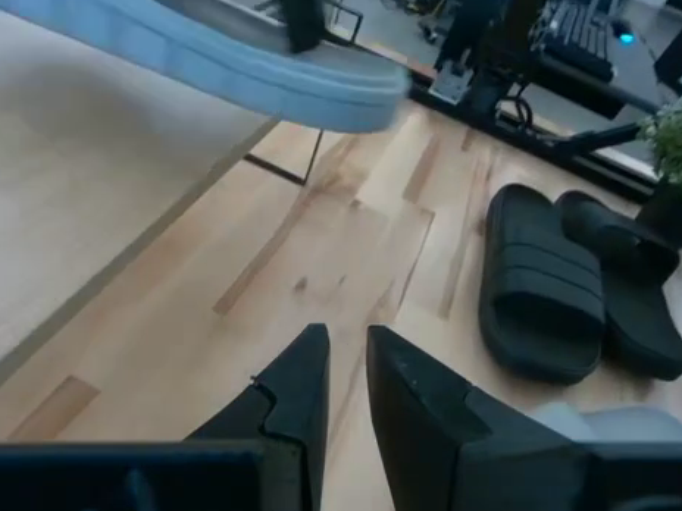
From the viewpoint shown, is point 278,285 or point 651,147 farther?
point 651,147

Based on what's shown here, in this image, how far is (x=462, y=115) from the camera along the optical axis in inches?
28.17

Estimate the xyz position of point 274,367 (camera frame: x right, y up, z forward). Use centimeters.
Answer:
(-1.2, -1.9, 8.1)

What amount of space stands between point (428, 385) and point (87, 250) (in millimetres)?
171

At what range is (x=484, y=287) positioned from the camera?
17.78 inches

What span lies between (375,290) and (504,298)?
115mm

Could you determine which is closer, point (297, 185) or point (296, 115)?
point (296, 115)

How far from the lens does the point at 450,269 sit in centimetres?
47.1

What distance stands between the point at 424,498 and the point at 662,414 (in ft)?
1.389

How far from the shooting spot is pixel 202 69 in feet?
0.743

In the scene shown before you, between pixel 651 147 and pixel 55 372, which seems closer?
pixel 55 372

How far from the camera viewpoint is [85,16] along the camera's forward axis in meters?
0.226

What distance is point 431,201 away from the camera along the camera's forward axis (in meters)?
0.540

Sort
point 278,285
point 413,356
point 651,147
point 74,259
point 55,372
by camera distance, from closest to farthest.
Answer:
point 413,356
point 74,259
point 55,372
point 278,285
point 651,147

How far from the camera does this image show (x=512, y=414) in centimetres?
6.7

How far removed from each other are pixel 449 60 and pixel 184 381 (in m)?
0.636

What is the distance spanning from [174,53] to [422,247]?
31.5 cm

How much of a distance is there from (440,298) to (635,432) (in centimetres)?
17.6

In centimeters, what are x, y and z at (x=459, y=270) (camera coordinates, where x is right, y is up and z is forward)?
(11.4, -1.5, 47.4)

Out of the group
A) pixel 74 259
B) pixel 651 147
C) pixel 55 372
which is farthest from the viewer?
pixel 651 147

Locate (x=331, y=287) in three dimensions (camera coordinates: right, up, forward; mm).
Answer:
(-9, -27, 400)

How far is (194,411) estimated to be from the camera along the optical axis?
0.942 ft

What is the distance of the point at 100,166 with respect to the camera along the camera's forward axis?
0.229 m
